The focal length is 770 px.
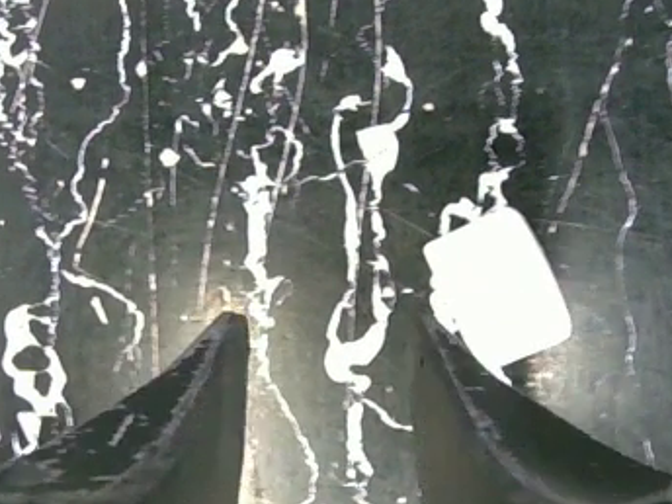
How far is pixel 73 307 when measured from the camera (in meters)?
0.30

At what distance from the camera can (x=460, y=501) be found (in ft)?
0.26

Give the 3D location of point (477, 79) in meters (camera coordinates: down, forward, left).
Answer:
(-0.061, 0.268, -0.050)

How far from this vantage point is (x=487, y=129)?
0.879 ft

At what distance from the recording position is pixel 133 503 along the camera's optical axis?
0.06 m

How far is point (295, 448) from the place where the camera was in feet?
0.92

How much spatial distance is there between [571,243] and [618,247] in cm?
1.6

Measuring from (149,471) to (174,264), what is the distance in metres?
0.22

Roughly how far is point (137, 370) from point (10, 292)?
0.202ft

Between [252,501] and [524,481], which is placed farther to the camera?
[252,501]

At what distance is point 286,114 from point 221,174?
0.03 meters

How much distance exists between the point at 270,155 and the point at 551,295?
0.369 feet

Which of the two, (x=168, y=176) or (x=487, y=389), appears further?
(x=168, y=176)

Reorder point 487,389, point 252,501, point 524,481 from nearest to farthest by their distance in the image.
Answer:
point 524,481 → point 487,389 → point 252,501

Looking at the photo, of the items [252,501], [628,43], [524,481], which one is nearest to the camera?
[524,481]

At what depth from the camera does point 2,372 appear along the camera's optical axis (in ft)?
1.00

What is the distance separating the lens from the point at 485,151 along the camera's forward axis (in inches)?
10.55

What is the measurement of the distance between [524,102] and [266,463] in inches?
6.30

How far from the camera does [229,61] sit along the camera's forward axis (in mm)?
286

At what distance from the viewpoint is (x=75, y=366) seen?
298 mm

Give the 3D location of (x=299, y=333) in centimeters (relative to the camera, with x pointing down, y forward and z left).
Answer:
(3.0, 28.1, 1.3)

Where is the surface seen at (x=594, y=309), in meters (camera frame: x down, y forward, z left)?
(0.020, 0.261, -0.088)
